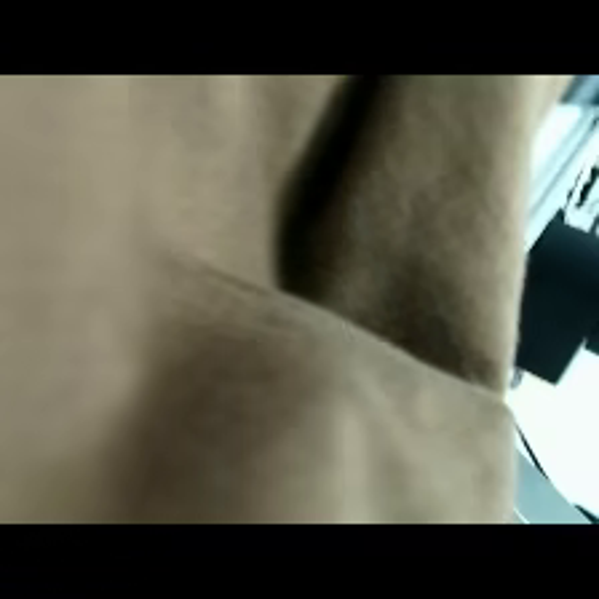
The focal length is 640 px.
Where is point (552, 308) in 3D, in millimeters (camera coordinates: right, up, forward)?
(218, 1, 511)

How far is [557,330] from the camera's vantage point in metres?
0.518

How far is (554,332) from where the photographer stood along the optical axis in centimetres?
52.2

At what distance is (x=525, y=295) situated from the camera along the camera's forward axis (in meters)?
0.521

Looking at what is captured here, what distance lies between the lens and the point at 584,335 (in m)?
0.506

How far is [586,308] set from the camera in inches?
19.47

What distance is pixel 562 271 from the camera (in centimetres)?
50.2

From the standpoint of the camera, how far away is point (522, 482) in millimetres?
393

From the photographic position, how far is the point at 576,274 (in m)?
0.498

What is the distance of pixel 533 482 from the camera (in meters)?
0.395
